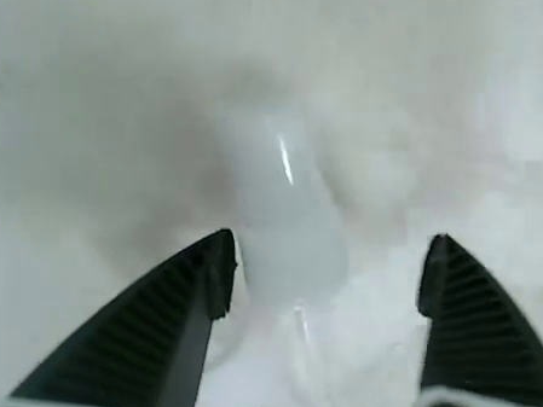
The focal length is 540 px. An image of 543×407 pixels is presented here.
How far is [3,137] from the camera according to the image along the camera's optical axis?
11.9cm

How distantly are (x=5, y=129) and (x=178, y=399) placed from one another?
0.069 m

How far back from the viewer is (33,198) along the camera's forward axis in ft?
0.417

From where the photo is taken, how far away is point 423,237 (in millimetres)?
133

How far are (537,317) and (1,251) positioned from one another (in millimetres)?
137

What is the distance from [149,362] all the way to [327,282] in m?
0.059

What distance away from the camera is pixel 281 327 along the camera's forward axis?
0.486ft

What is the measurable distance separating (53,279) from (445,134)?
0.102 m

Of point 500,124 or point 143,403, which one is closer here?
point 143,403

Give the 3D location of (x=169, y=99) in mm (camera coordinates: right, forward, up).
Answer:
(-22, 115, 22)

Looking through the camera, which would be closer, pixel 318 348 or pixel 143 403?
pixel 143 403

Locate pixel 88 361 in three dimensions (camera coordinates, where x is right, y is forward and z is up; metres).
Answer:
(-0.030, 0.091, -0.026)

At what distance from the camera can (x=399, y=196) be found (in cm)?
12.7

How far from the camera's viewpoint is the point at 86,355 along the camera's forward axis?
0.092 m

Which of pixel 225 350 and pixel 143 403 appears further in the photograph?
pixel 225 350

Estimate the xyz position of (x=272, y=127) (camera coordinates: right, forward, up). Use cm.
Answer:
(0.0, 11.8, 1.7)

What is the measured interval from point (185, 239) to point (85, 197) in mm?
26

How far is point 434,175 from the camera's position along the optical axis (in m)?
0.124

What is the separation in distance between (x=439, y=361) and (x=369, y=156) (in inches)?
1.89

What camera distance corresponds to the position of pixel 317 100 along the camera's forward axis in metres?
0.115

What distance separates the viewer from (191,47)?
10.9 cm
